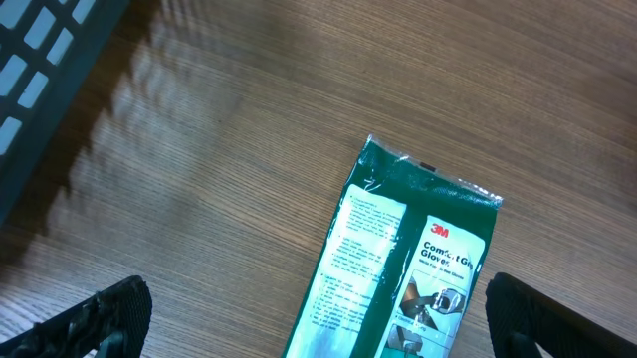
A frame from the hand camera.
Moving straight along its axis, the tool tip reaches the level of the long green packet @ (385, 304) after 0.118 metres.
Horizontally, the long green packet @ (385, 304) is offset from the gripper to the right.
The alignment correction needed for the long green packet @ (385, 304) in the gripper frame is 0.054 metres right and 0.132 metres down.
